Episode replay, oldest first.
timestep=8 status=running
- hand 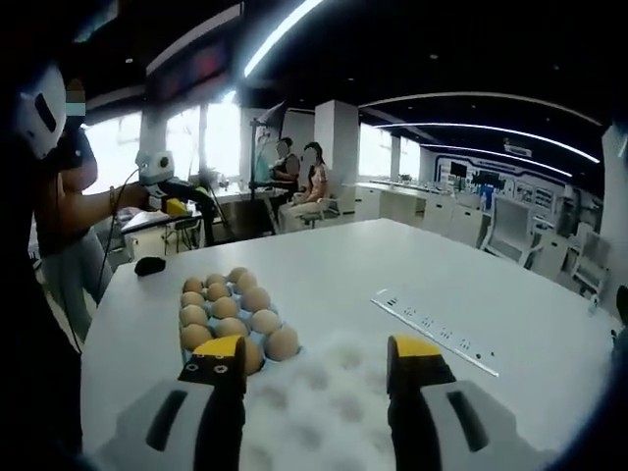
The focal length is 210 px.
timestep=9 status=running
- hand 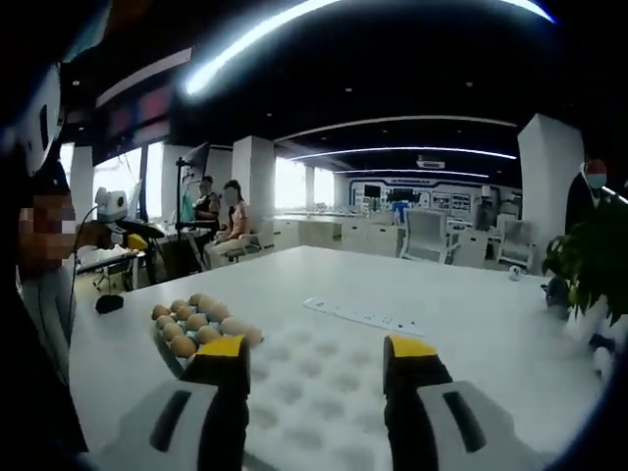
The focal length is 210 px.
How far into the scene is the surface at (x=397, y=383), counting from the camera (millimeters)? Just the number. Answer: 63
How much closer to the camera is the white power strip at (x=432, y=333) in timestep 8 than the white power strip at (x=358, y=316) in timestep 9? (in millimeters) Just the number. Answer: 153
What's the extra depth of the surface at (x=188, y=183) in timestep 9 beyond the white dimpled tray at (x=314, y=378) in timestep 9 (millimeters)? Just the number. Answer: 1343
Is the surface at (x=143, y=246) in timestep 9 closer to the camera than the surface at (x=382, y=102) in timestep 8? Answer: Yes.
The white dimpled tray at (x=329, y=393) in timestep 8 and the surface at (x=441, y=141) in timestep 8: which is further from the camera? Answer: surface at (x=441, y=141) in timestep 8
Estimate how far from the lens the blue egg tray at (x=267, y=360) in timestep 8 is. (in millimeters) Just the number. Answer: 199
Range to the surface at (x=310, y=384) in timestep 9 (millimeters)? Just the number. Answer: 207
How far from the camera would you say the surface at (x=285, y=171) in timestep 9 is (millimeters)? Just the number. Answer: 5635
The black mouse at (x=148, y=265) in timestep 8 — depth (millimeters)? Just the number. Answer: 404
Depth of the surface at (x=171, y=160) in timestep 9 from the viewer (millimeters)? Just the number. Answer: 3391
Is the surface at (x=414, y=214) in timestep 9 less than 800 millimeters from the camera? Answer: No.
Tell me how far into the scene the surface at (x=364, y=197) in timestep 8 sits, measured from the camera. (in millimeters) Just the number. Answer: 3211
